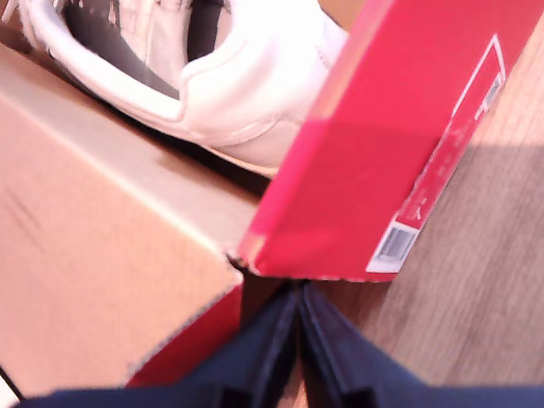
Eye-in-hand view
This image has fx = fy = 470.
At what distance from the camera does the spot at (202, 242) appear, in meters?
Roughly 0.11 m from the viewpoint.

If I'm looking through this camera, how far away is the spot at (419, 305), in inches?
It's roughly 7 in from the lens.

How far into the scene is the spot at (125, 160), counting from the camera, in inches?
Close to 6 in.

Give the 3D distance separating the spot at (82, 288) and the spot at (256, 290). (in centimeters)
It's about 8 cm.

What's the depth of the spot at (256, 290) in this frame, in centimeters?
I'd say 11 cm.

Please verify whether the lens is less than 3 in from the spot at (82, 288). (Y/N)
N

